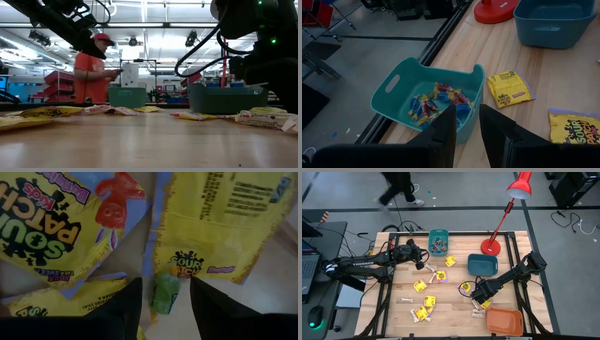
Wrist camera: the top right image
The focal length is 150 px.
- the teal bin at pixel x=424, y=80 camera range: 1.2 feet.
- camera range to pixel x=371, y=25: 10.3 feet.
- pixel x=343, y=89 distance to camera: 6.5 feet.
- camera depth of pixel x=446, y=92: 1.1 feet.
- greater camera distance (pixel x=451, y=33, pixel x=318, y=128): Pixel x=318, y=128.
